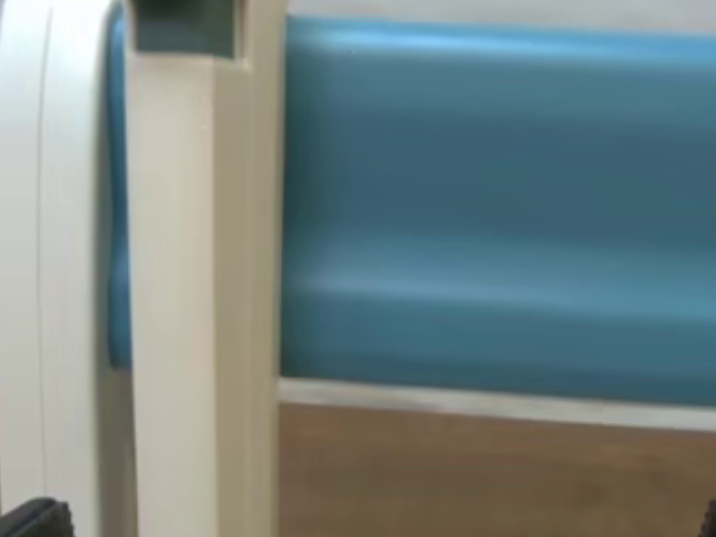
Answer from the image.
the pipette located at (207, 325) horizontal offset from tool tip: 31 mm to the left
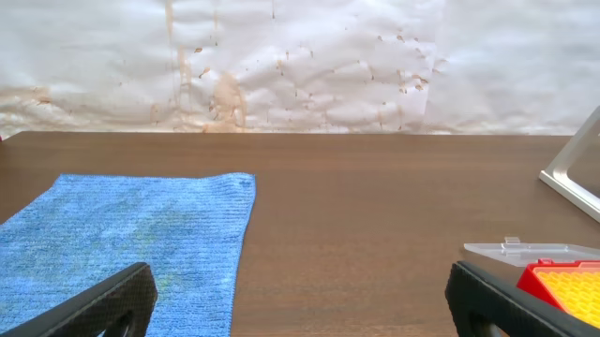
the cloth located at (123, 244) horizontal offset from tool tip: 203 mm to the left
